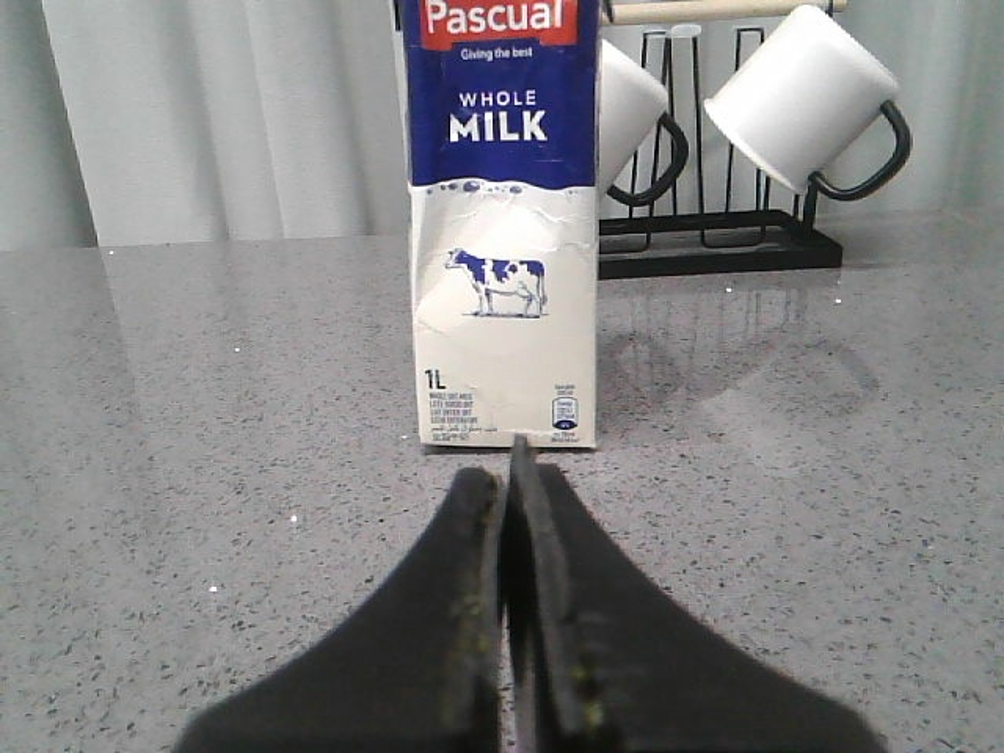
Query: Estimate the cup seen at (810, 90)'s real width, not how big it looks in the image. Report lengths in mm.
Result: 117 mm
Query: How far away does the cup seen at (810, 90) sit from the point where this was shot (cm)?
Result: 47.3 cm
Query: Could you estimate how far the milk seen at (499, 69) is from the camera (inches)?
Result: 10.6 in
